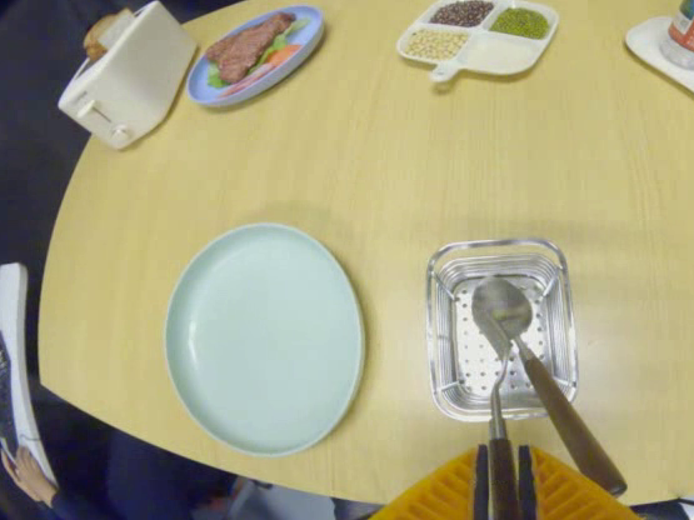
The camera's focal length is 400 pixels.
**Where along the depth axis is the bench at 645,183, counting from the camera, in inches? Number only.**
9.9

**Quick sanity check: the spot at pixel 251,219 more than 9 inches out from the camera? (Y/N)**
Y

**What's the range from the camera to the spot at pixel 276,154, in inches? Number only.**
16.1

